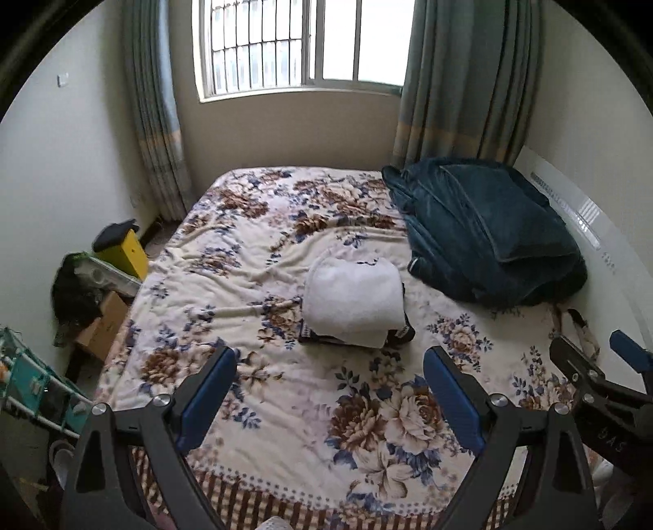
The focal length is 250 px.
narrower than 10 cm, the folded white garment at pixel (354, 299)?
no
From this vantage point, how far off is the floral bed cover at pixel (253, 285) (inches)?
32.2 in
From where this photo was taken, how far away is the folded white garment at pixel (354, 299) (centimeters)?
61.2 cm
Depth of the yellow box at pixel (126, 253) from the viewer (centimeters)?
119.1 cm
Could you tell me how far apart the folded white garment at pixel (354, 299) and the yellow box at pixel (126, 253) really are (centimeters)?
146.5 cm
